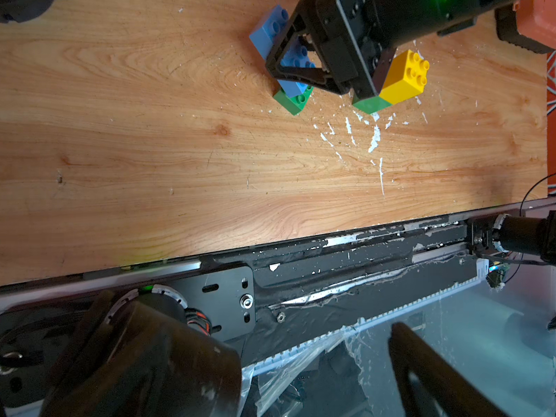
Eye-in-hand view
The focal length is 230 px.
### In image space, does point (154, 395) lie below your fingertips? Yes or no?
Yes.

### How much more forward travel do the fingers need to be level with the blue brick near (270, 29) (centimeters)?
19.5 cm forward.

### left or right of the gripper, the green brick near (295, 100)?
Hmm, right.

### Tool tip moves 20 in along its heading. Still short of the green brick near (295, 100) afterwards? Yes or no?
no

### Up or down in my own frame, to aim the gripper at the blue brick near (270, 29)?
It's up.

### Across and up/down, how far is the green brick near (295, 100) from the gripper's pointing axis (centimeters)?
Go 2.0 cm right and 6.6 cm up.

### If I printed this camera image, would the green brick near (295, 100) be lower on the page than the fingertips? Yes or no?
No.

